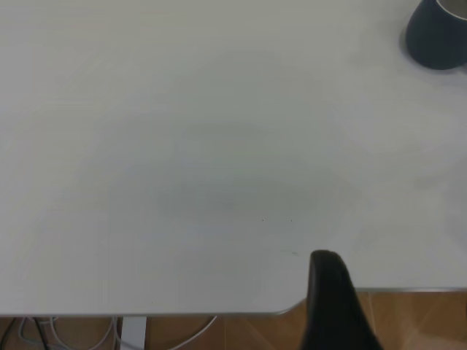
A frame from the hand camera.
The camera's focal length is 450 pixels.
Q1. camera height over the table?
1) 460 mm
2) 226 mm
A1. 1) 460 mm

